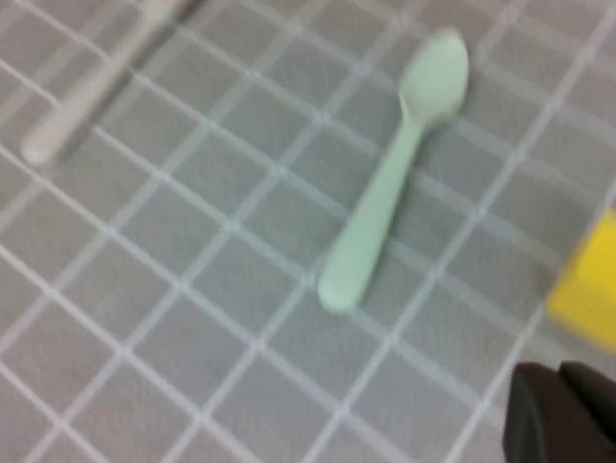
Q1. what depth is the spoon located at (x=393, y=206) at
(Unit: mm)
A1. 305

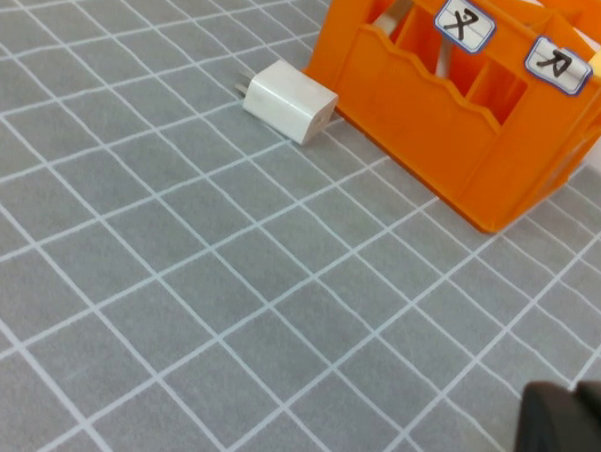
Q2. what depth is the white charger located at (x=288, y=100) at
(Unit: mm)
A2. 476

